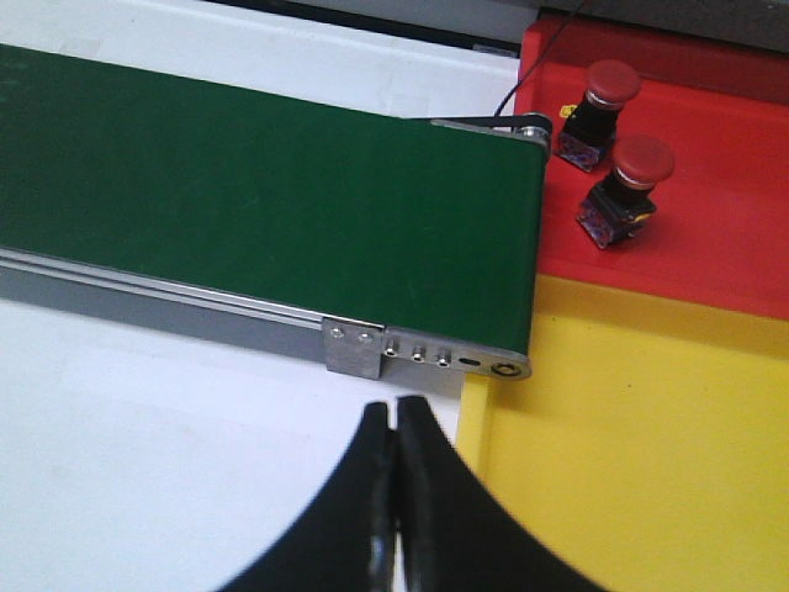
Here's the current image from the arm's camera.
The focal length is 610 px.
In the pointing direction, the distance still to close between the jaws and the yellow tray at [629, 458] is 0.20 metres.
Compared with the fingertips, the yellow tray at [629, 458] sits off to the side by 0.14 metres right.
Pointing the TCP at the yellow tray at [629, 458] means moving it in the image down.
